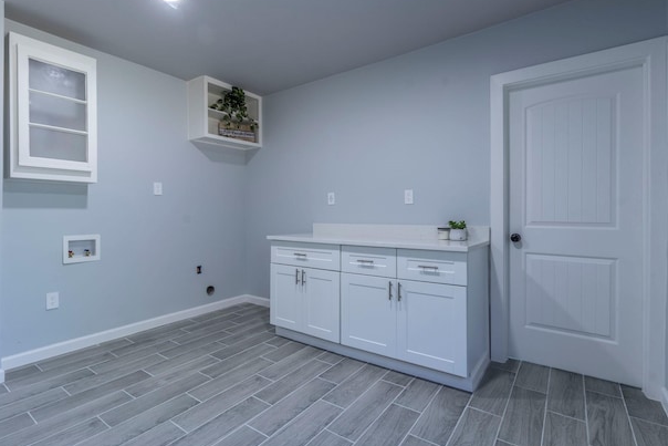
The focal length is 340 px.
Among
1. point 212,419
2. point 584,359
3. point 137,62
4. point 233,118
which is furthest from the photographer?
point 233,118

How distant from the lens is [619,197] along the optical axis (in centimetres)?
206

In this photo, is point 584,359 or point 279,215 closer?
point 584,359

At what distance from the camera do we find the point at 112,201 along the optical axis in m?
2.84

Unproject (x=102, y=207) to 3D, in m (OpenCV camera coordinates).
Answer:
(-1.90, -0.13, 2.77)

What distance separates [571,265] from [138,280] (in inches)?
134

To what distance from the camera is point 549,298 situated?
2.31 metres

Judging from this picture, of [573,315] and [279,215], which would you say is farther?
[279,215]

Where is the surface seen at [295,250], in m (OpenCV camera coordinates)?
(-0.31, 0.23, 2.78)

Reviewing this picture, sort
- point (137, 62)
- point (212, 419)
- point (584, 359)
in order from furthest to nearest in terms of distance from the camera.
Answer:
1. point (137, 62)
2. point (584, 359)
3. point (212, 419)

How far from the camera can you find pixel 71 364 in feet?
7.83

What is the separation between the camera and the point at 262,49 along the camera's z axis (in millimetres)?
2719

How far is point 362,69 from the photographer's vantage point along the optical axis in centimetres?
305

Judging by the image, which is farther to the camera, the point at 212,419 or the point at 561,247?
the point at 561,247

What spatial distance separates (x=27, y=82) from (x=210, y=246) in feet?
6.49

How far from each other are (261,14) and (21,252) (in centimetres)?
234

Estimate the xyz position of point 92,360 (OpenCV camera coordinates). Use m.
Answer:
(-1.75, 0.99, 2.45)

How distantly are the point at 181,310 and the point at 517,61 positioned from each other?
355cm

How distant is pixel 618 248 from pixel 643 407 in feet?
2.85

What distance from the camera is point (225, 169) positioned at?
12.4 feet

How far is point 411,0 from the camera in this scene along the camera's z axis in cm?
211

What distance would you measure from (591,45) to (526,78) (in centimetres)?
36

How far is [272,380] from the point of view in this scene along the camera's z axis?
2164 mm
